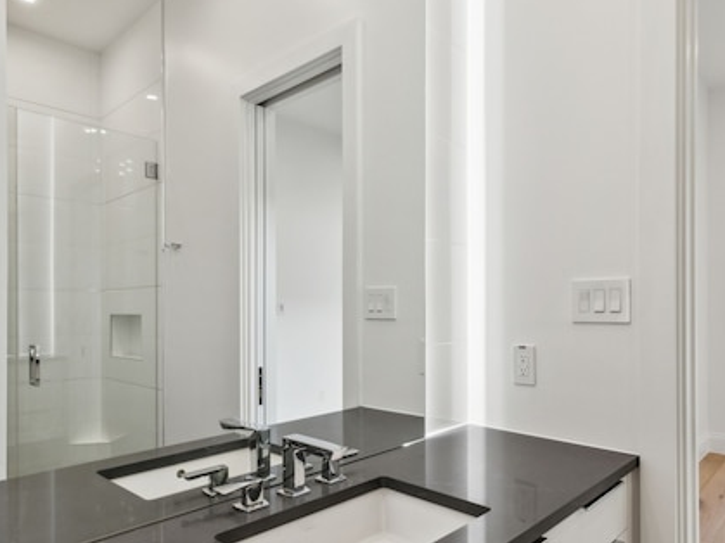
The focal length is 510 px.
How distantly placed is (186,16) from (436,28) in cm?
84

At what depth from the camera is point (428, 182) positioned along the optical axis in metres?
1.55

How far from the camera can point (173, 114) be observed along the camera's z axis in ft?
3.17

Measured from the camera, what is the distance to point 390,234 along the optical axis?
4.86 feet

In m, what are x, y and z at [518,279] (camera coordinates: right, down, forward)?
(0.46, 0.02, 1.45)

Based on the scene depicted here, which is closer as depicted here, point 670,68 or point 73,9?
point 73,9

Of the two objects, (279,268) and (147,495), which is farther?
(279,268)

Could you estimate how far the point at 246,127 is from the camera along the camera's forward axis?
3.69 feet

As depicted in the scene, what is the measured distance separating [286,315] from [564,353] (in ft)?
2.43

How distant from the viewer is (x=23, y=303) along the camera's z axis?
798mm

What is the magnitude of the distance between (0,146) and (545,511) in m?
1.04

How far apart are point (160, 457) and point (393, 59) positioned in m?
1.18

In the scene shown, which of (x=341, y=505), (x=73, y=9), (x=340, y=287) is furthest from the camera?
(x=340, y=287)

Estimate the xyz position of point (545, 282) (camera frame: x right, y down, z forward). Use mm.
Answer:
(519, 32, 1378)

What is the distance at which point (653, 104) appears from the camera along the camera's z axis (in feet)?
3.84

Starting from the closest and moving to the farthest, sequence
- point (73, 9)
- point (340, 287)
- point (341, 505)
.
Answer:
point (73, 9), point (341, 505), point (340, 287)

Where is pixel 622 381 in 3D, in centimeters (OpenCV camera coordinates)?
(66, 28, 119)

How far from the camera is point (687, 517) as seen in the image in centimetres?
108

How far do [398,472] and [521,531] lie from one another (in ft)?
1.26

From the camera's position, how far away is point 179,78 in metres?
0.98

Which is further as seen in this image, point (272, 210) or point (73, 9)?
point (272, 210)

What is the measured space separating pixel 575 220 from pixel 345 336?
69 cm

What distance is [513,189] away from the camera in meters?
1.48
